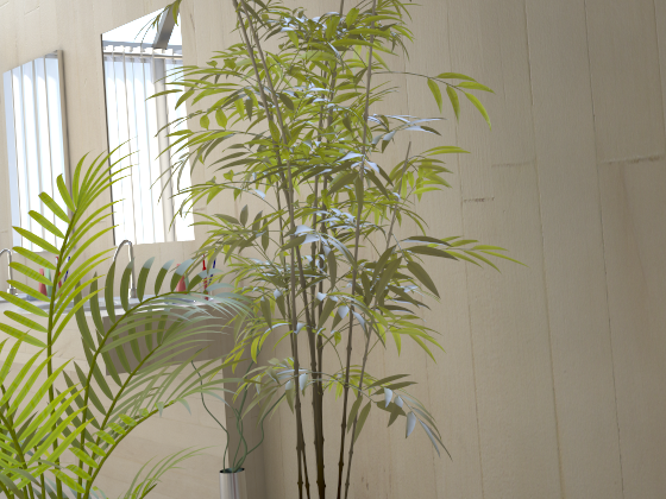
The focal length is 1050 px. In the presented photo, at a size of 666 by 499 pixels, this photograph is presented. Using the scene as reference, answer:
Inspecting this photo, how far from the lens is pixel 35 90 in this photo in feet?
15.8

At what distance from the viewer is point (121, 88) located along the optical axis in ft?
13.7

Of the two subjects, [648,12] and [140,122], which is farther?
[140,122]

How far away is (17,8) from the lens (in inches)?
196

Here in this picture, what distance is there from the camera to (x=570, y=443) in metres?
2.46

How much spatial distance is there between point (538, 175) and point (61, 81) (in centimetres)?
275

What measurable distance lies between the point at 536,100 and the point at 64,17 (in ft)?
9.01

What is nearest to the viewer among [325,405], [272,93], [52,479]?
[272,93]

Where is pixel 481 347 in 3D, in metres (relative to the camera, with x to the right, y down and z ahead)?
(0.38, 0.25, 2.67)

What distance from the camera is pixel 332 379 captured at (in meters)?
2.47

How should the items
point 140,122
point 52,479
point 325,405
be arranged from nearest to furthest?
point 325,405
point 140,122
point 52,479

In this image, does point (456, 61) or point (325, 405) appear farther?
point (325, 405)

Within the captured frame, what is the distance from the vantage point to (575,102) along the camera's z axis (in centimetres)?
237

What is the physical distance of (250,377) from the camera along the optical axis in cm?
349

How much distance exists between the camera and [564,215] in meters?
2.42

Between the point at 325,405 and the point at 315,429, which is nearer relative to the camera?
the point at 315,429

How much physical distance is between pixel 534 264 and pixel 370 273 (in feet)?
1.36

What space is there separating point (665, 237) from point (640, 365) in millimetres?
292

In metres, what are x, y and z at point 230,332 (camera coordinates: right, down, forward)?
(-0.33, 0.27, 3.45)

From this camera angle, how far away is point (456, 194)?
2.70m

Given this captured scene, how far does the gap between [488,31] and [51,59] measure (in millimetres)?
2645

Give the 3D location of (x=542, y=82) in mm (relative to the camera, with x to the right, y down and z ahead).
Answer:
(494, -393, 2441)

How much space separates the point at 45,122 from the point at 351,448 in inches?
115
